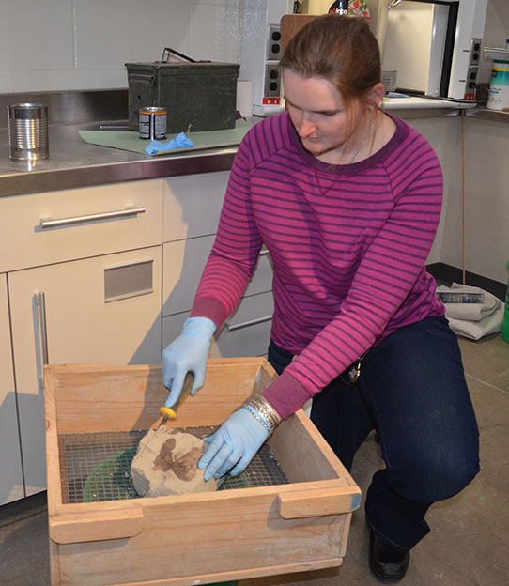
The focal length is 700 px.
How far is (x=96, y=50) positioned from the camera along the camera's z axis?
6.91 ft

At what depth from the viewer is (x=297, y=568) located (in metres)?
1.04

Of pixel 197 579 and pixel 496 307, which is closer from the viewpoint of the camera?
pixel 197 579

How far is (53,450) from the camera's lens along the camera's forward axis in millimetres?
998

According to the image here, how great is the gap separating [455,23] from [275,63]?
991 mm

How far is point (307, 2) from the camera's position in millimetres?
2467

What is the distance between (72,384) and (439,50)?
2356mm

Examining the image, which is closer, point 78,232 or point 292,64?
point 292,64

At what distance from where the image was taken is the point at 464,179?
10.1 feet

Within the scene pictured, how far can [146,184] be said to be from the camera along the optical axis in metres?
1.62

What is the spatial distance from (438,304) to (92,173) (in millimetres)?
793

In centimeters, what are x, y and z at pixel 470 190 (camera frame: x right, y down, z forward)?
(94, -45, 307)

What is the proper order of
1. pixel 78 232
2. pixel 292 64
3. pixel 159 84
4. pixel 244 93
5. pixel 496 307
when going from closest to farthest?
1. pixel 292 64
2. pixel 78 232
3. pixel 159 84
4. pixel 244 93
5. pixel 496 307

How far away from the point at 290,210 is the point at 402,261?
241mm

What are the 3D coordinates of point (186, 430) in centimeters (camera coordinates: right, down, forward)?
(-13, 26, 131)

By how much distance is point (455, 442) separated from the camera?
1312mm

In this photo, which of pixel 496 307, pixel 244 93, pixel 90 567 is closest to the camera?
pixel 90 567

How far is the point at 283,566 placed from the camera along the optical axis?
3.36 feet

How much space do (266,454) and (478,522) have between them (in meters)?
0.77

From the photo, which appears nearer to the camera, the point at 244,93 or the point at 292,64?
the point at 292,64

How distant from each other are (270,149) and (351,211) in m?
0.20

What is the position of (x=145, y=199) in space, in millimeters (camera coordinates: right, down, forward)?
(-254, -217, 1633)

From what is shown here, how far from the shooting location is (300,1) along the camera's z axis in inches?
97.4
